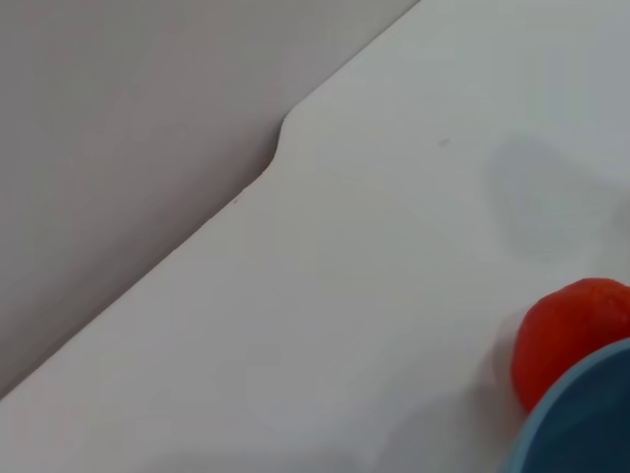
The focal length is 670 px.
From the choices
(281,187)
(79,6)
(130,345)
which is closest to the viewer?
(79,6)

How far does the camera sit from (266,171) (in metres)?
0.420

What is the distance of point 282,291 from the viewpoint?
1.183ft

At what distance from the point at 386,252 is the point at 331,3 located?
0.560 feet

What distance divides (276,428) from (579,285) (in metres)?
0.148

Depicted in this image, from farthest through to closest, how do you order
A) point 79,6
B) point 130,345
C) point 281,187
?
point 281,187 → point 130,345 → point 79,6

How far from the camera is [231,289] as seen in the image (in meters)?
0.364

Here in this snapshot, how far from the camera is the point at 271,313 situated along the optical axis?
1.154ft

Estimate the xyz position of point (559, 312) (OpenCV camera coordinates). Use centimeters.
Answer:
(10.2, 3.2, 28.6)

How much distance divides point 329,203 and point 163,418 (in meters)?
0.155

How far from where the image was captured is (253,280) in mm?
366

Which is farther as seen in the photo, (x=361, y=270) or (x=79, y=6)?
(x=361, y=270)

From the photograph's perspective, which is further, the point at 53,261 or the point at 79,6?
the point at 53,261

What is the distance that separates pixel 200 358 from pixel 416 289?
0.117 metres

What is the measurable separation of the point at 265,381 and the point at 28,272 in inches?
5.09

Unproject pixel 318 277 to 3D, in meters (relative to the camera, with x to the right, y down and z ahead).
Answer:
(0.002, 0.022, 0.365)

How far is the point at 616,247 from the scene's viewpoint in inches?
14.41

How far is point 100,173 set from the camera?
343 mm

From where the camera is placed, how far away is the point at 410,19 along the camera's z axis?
513 mm

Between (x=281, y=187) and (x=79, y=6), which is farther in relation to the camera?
(x=281, y=187)

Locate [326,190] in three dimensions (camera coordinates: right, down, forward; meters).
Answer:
(0.007, -0.028, 0.406)

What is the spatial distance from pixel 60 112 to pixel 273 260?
13.3 cm

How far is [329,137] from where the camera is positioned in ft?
1.430
